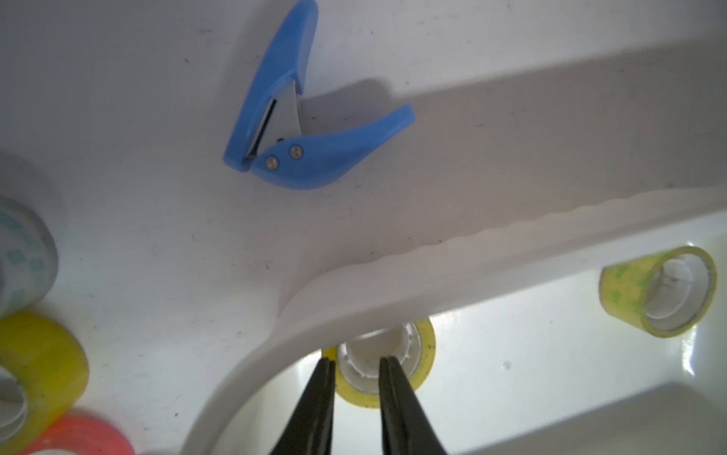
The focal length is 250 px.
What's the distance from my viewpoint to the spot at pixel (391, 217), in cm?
11.7 cm
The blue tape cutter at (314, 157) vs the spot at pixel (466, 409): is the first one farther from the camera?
no
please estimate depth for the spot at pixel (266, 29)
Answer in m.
0.100 m
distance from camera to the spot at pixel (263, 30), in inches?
3.9 in
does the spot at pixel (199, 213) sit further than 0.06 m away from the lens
yes
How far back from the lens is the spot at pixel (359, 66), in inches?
4.2 in
